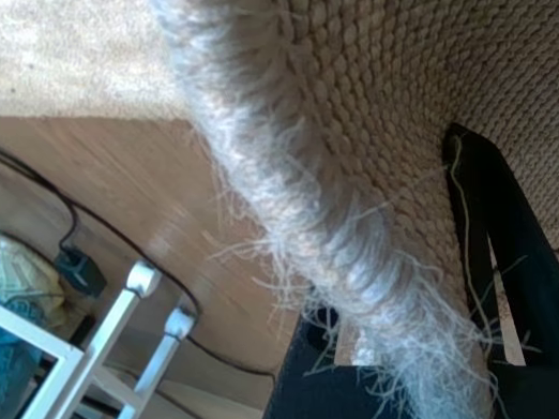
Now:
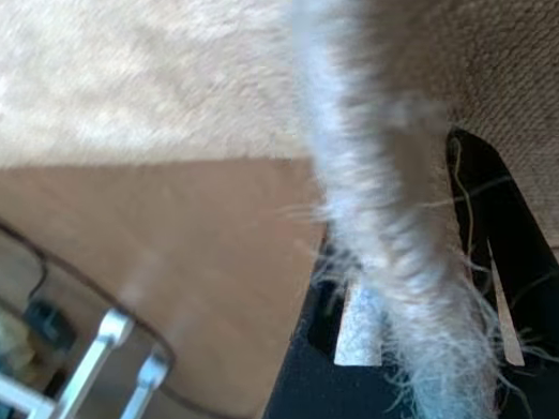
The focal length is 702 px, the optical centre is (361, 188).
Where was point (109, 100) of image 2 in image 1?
[141, 53]
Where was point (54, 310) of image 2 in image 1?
[84, 258]
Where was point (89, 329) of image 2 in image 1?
[118, 279]
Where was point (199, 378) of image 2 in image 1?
[225, 330]
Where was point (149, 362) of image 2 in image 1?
[175, 313]
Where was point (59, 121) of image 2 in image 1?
[90, 73]
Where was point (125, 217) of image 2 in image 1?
[155, 171]
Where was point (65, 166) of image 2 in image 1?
[96, 118]
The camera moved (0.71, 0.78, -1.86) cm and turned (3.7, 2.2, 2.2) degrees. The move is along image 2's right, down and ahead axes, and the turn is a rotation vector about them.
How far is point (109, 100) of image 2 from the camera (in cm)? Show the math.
Same point in image 1: (141, 53)
Lens distortion: small
Without the rotation = (141, 53) rotated by (-3.7, -2.2, -2.2) degrees = (109, 107)
Disparity in y = 107 - 100 = 7 px, too small to triangulate
Depth by eye ~ 53.6 cm
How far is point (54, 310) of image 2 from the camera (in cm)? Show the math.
Same point in image 1: (84, 258)
Lens distortion: small
Without the rotation = (84, 258) rotated by (-3.7, -2.2, -2.2) degrees = (54, 317)
Disparity in y = 317 - 310 = 7 px, too small to triangulate
Depth by eye ~ 110.9 cm
